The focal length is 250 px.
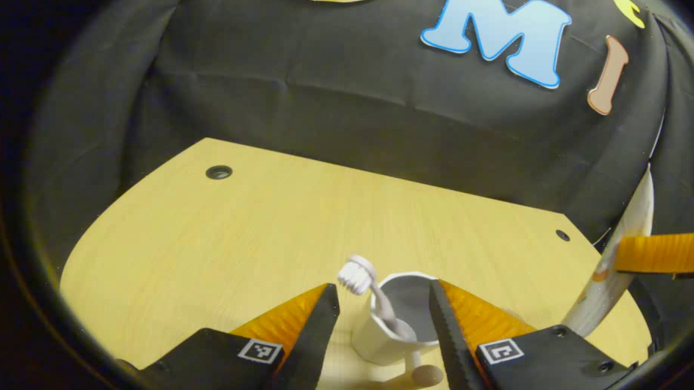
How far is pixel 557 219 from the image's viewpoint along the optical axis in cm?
57.9

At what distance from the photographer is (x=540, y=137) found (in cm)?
50.4

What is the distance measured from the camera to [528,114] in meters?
0.483

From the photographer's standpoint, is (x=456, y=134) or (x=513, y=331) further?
(x=456, y=134)

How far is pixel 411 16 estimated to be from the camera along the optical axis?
0.432 m

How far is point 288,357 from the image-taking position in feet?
0.235

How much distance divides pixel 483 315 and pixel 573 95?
0.777m

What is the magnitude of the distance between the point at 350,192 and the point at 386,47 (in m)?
0.421

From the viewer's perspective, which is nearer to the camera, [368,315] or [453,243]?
[368,315]

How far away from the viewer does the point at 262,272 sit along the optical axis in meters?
0.304

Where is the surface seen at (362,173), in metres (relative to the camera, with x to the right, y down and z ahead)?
(0.040, -0.066, 0.640)

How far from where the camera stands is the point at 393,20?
1.471 feet

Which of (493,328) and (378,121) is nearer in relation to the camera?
(493,328)

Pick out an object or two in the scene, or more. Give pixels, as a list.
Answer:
- cup [402,312]

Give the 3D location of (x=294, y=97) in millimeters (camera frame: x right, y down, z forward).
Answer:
(-151, -296, 594)

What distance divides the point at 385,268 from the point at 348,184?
0.274 meters

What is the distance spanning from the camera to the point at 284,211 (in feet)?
1.432

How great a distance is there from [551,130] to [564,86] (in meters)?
0.169
